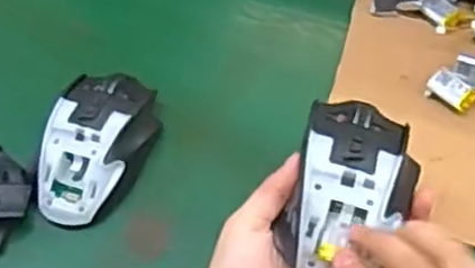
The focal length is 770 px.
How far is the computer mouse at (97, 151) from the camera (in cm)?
52.1
